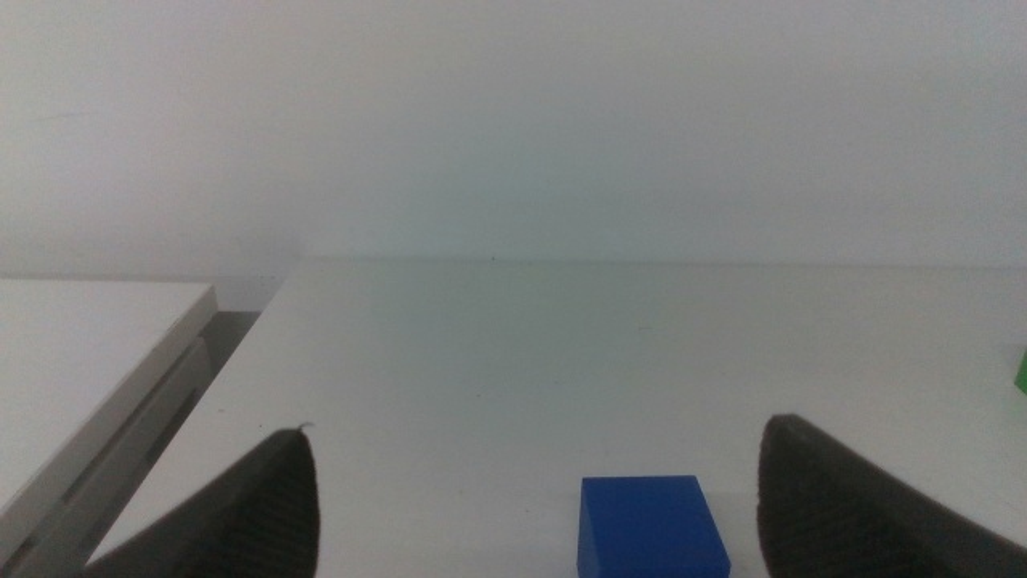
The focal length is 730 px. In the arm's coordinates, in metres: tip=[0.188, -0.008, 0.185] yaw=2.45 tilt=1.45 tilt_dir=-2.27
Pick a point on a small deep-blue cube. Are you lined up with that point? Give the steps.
Small deep-blue cube: pixel (652, 525)
Where the gripper would land if lowered straight down: below the picture
Gap right in the picture ≈ 0.058 m
Gap up in the picture ≈ 0.122 m
Picture right, in the arm's axes = (cos(yaw), sin(yaw)) = (cos(2.45), sin(2.45)) = (-0.770, 0.638)
Picture up, in the arm's axes = (-sin(yaw), cos(yaw)) = (-0.638, -0.770)
Move = gap right * picture right + gap up * picture up = 0.058 * (-0.770, 0.638) + 0.122 * (-0.638, -0.770) = (-0.122, -0.057) m
Goal = tip + move = (0.188, -0.008) + (-0.122, -0.057) = (0.066, -0.065) m
Length of the move = sqrt((-0.122)^2 + (-0.057)^2) = 0.135 m
Lined up (within 0.02 m)? 0.135 >= 0.02, so no
